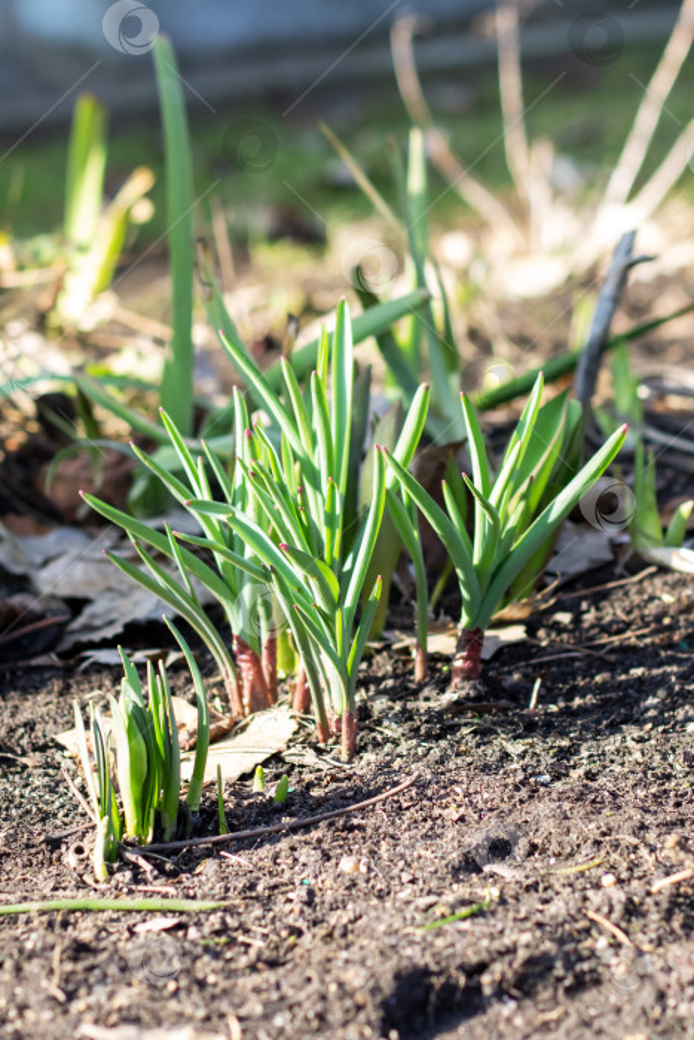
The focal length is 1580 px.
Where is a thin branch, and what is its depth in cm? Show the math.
Position in the image: (275, 825)
Opposite edges: (138, 852), (415, 780)
Apparent size = sqrt((415 - 138)^2 + (852 - 780)^2) = 286 px
Physical size: about 8.5 cm
Depth = focal length * physical size / apparent size = 1580 * 8.5 / 286 = 47.0 cm
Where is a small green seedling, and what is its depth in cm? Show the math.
Position in the image: (506, 513)
Opposite edges: (452, 682), (559, 397)
Apparent size = sqrt((559 - 452)^2 + (682 - 397)^2) = 304 px
Physical size: about 9.8 cm
Depth = focal length * physical size / apparent size = 1580 * 9.8 / 304 = 50.9 cm
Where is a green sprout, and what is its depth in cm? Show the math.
Position in the image: (226, 560)
Opposite edges: (164, 412), (253, 709)
Apparent size = sqrt((253 - 164)^2 + (709 - 412)^2) = 310 px
Physical size: about 10.1 cm
Depth = focal length * physical size / apparent size = 1580 * 10.1 / 310 = 51.5 cm
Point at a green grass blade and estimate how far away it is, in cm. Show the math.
Position in the image: (177, 241)
Opposite edges: (162, 36), (183, 434)
Apparent size = sqrt((183 - 162)^2 + (434 - 36)^2) = 399 px
Physical size: about 16.3 cm
Depth = focal length * physical size / apparent size = 1580 * 16.3 / 399 = 64.5 cm
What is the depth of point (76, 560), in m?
0.632
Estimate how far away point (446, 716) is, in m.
0.518
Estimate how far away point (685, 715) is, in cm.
51.2
